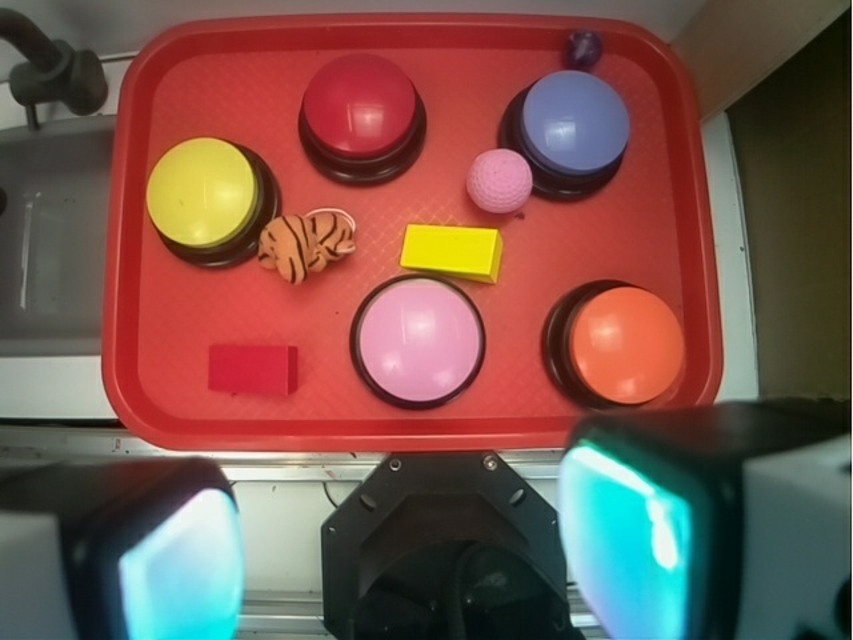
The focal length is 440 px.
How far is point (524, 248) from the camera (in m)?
0.296
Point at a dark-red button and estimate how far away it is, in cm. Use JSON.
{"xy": [361, 110], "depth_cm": 26.8}
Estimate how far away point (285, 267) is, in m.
0.252
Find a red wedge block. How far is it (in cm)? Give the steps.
Location: (255, 368)
Edges: (252, 395), (254, 345)
Size in pixels = √((254 − 252)² + (395 − 345)²) = 50 px
Real size ≈ 3.1 cm
Distance = focal length × real size ÷ size in pixels = 440 × 3.1 ÷ 50 = 27.3 cm
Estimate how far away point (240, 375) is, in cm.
27.8
